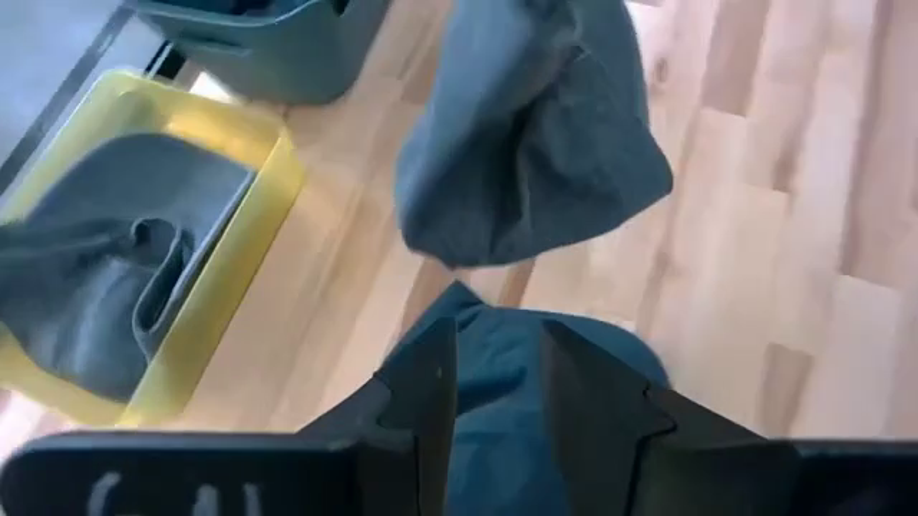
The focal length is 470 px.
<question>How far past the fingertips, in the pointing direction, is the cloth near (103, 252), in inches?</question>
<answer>10.0 inches.</answer>
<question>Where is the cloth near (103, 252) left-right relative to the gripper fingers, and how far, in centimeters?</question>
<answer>Left by 30.1 centimeters.</answer>
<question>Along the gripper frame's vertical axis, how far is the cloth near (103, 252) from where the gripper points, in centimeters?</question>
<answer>Down by 6.5 centimeters.</answer>
